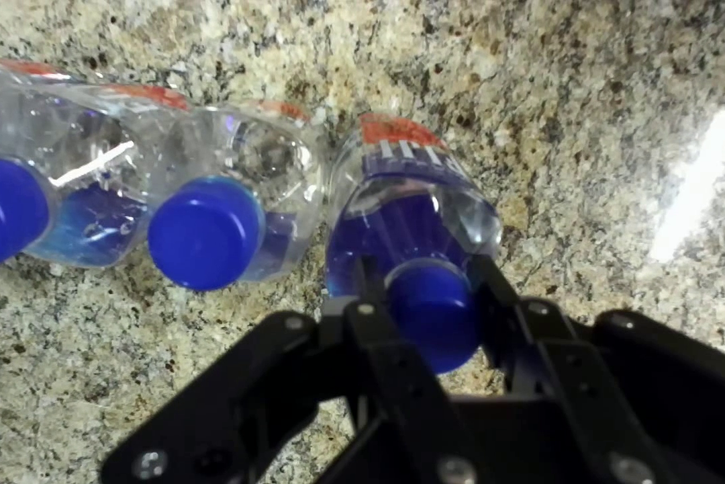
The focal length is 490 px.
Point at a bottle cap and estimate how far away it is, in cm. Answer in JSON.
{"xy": [431, 308], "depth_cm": 14.2}
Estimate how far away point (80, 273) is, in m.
0.334
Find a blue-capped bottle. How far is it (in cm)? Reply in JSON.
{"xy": [413, 217], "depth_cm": 17.2}
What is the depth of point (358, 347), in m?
0.108
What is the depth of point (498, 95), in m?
0.298
